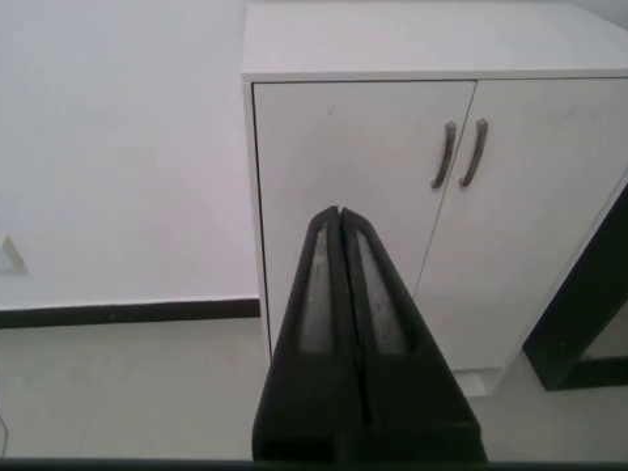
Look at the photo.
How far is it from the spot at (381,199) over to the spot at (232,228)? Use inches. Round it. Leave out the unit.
21
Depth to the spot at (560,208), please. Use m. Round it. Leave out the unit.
0.70
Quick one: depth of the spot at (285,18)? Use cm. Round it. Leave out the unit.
65
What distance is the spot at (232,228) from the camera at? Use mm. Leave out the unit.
1064
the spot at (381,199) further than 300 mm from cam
yes
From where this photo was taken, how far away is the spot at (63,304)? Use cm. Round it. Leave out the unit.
119
